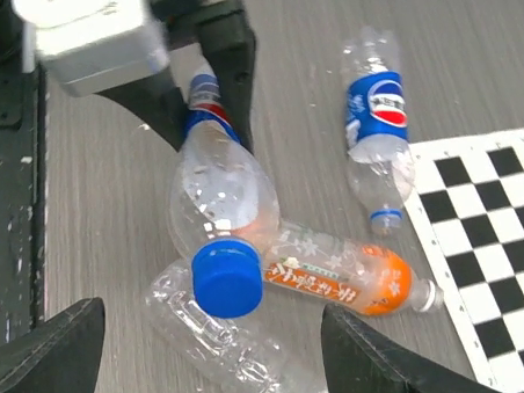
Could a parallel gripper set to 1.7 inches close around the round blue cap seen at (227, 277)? yes
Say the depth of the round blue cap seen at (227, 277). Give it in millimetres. 207
